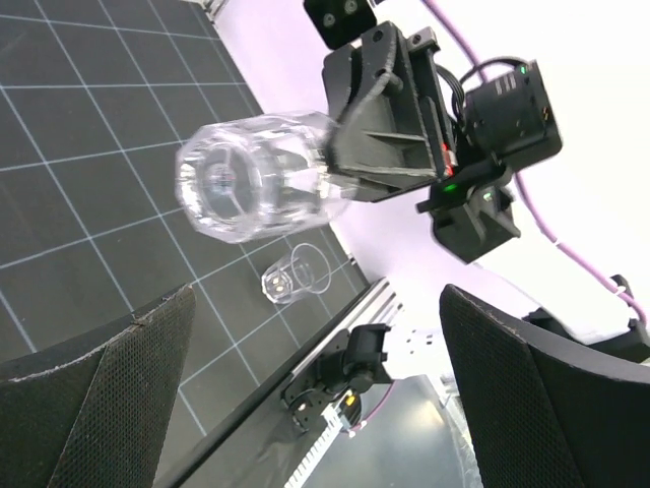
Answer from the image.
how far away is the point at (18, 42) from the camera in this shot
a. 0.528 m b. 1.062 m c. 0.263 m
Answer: a
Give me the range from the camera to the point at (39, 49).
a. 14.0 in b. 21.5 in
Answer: b
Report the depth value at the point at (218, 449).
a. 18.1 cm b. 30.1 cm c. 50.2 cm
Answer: c
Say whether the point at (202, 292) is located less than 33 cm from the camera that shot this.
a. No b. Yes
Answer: a
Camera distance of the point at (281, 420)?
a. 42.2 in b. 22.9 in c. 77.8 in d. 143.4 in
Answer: b
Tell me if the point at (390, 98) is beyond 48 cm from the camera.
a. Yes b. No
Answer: b
